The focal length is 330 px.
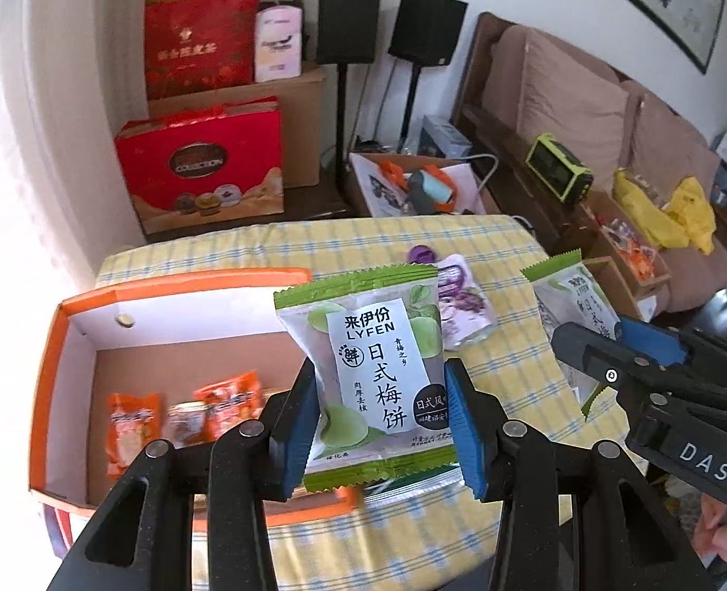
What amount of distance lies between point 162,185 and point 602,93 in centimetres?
130.0

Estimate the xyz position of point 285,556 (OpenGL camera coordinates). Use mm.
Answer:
(-59, -188, -175)

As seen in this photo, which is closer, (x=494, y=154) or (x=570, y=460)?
(x=570, y=460)

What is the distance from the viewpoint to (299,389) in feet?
0.326

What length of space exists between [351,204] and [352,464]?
2.319 feet

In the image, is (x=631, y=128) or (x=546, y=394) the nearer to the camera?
(x=546, y=394)

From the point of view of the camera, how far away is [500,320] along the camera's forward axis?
1.094ft

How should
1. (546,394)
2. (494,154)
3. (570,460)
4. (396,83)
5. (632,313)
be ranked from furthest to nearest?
(396,83) → (494,154) → (632,313) → (546,394) → (570,460)

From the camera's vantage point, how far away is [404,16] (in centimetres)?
63.5

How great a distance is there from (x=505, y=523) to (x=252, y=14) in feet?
2.382

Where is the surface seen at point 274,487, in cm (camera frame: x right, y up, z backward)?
(-2.2, -4.6, -6.7)

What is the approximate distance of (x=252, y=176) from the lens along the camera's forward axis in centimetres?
58.5

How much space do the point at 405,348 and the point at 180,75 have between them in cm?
66.5

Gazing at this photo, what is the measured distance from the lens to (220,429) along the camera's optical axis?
0.734 feet

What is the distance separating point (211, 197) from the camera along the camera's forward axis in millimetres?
587

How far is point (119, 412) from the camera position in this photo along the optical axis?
0.214 m

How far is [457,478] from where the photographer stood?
20.1 cm

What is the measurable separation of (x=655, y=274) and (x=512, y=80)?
71.2 cm

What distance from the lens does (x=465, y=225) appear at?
1.412 feet

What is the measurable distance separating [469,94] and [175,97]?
0.902 m

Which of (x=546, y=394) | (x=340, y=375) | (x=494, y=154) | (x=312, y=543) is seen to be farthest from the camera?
(x=494, y=154)

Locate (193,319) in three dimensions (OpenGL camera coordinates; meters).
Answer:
(-0.151, -0.022, -0.262)

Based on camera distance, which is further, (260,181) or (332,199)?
(332,199)
